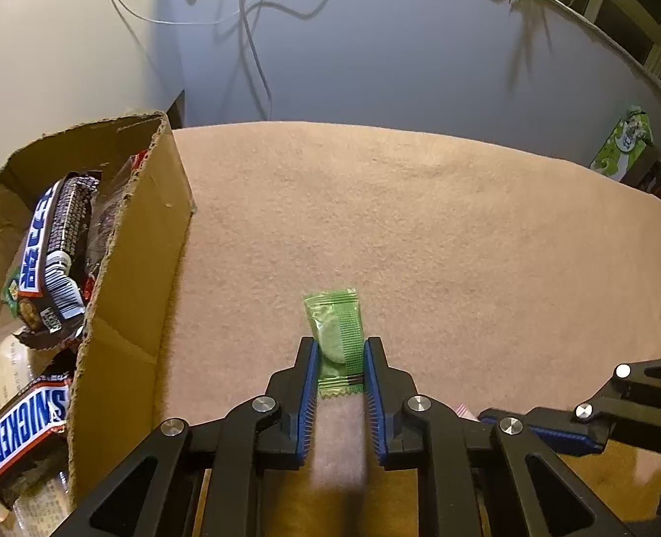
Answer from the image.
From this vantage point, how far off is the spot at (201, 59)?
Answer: Approximately 45.6cm
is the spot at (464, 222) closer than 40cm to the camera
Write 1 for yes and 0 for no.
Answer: 1
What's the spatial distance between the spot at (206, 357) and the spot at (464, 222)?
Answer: Approximately 16.2cm
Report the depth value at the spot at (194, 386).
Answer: Approximately 11.5cm
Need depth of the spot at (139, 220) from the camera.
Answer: Approximately 9.6cm
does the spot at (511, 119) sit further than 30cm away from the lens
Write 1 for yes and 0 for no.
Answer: 1
